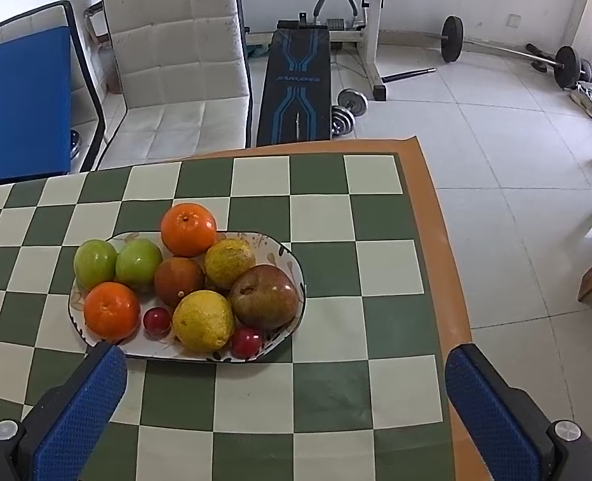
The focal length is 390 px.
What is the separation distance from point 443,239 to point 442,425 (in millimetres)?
230

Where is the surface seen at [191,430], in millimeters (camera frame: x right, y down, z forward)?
(-103, 191, 350)

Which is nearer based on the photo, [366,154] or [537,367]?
[366,154]

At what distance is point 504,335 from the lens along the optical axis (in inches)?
44.40

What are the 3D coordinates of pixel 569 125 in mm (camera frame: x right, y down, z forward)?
(1568, -646, 1770)

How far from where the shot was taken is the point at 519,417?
73mm

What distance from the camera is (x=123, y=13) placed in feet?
2.894

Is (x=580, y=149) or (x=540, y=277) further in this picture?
(x=580, y=149)

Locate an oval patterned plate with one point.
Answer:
(297,277)

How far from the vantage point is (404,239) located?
1.564ft

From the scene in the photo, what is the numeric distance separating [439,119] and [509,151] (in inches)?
14.55

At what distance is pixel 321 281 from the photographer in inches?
17.51

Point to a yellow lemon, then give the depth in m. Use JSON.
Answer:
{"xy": [203, 319], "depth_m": 0.348}

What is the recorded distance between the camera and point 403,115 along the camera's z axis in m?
1.735

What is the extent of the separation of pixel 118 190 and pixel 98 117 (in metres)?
0.752

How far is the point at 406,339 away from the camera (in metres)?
0.404

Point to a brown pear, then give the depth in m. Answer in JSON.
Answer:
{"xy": [263, 296], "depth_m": 0.364}

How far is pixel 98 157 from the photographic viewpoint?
105.3cm

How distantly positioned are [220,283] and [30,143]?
892 mm
